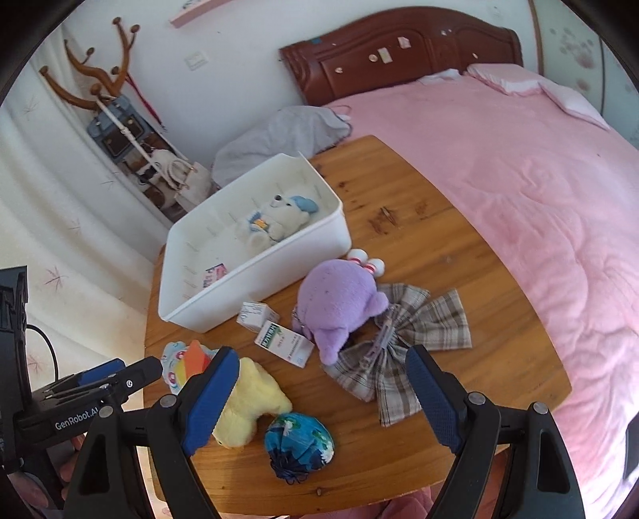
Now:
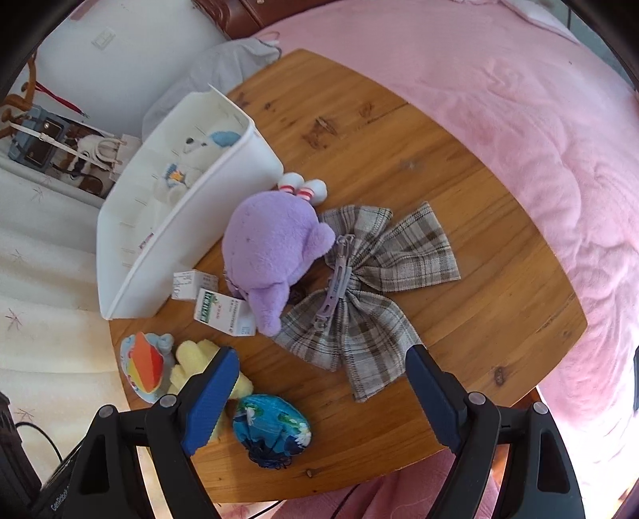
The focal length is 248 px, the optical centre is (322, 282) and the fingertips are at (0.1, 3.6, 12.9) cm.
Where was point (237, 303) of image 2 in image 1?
[299, 337]
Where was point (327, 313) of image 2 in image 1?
[372, 357]
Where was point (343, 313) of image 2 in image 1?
[383, 360]
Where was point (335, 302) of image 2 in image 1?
[378, 351]
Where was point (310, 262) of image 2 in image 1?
[367, 318]
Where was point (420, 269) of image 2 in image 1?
[443, 336]
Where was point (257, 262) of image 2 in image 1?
[330, 309]
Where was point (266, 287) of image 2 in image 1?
[331, 329]
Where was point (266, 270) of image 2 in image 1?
[336, 316]
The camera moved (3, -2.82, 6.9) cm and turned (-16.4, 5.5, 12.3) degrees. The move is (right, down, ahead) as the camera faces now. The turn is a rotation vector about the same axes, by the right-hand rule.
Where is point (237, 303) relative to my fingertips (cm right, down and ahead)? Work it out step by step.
Match in image 1: (299, 337)
Lens distortion: too large to triangulate
Depth ≈ 21.2 cm
Right of the camera ≈ -7.7 cm
Down from the camera ≈ 1.9 cm
Offset = (right, down, depth) − fingertips = (-7.7, 1.9, 21.2) − (0.1, 3.6, 12.9) = (-7.8, -1.7, 8.3) cm
Would the fingertips close on that exact spot? no
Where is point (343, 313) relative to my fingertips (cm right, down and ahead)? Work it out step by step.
Match in image 1: (383, 360)
Lens distortion: too large to triangulate
Depth ≈ 18.8 cm
Right of the camera = (x − centre x) × depth / focal length = (343 − 322) × 18.8 / 248 = 1.6 cm
Down from the camera = (y − centre y) × depth / focal length = (313 − 282) × 18.8 / 248 = 2.4 cm
Offset = (right, down, depth) − fingertips = (1.6, 2.4, 18.8) − (0.1, 3.6, 12.9) = (1.5, -1.2, 5.9) cm
Would the fingertips close on that exact spot? no
